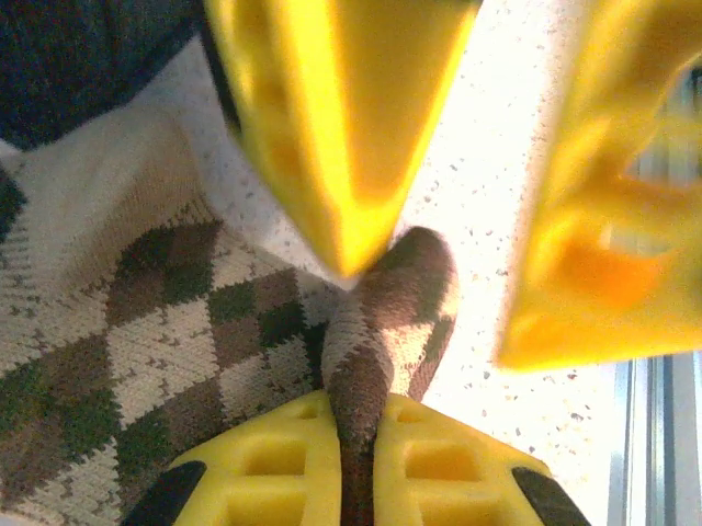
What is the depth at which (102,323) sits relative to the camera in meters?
0.10

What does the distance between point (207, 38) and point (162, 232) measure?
0.06 m

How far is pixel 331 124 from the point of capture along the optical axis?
7.0 cm

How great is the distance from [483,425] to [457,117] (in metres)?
0.13

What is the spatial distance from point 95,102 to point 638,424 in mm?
223

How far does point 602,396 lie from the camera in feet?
0.49

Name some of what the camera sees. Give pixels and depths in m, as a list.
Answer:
- argyle sock [166,330]: 0.105 m

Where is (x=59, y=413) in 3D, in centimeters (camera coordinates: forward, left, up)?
(9.1, 6.3, -3.3)

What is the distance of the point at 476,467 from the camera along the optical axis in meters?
0.07

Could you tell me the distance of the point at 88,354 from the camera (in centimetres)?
9.8

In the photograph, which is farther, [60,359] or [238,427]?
[60,359]

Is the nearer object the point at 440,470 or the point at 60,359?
the point at 440,470

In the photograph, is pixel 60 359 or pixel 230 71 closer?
pixel 230 71

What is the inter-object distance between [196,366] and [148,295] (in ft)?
0.07

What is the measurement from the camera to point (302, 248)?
0.14m

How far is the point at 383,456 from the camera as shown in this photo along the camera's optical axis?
0.220 ft

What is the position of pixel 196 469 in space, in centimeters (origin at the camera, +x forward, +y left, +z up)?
(6.1, 2.2, -3.0)

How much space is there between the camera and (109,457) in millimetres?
90
